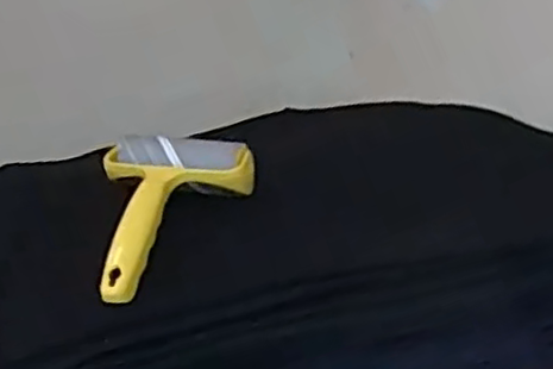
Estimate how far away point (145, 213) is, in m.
0.590
